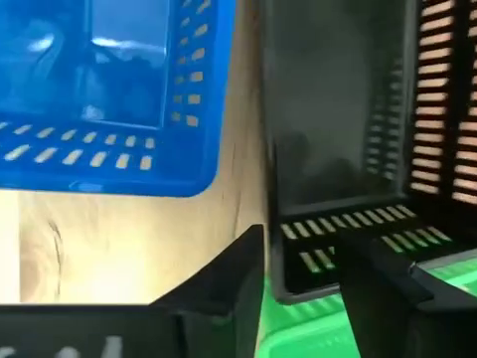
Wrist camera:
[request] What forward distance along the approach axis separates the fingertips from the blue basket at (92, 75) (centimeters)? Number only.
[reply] 3.7
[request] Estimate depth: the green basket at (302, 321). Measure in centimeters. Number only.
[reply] 12.0
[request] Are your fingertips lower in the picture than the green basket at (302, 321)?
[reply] no
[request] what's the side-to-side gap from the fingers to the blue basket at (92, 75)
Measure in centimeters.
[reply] left: 8.2
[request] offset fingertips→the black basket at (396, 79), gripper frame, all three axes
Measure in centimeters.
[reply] right: 5.6; up: 4.6; forward: 8.7
